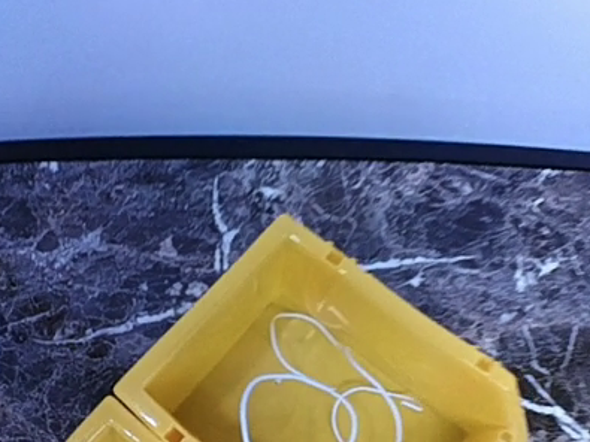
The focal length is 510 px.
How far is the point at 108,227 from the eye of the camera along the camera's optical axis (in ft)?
1.085

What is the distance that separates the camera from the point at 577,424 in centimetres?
28.1

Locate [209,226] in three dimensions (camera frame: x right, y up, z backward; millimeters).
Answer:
(-56, -3, -337)

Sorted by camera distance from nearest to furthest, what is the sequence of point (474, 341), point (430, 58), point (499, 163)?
1. point (474, 341)
2. point (430, 58)
3. point (499, 163)

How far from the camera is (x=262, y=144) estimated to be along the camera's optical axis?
382mm

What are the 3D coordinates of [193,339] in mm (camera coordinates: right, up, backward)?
(-46, -54, -226)

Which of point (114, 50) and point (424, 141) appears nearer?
point (114, 50)

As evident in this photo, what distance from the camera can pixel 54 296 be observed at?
30.4cm

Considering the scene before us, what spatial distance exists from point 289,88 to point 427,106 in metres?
0.107

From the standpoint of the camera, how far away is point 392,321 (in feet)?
0.783

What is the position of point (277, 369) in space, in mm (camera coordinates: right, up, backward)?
(-11, -86, -289)

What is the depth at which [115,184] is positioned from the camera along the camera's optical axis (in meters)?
0.348

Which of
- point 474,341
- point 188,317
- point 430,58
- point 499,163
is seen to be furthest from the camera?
point 499,163

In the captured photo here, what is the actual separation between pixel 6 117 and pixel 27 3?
0.120 m

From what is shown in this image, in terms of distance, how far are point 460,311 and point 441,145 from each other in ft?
0.466

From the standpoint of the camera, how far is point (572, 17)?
0.292 meters

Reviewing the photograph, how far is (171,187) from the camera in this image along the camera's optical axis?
349 millimetres

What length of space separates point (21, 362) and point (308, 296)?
0.604ft

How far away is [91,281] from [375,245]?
188 millimetres

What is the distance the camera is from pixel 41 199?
33.8 cm

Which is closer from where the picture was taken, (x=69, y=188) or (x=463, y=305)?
(x=463, y=305)

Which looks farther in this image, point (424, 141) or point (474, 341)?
point (424, 141)

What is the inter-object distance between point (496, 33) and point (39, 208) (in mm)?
338
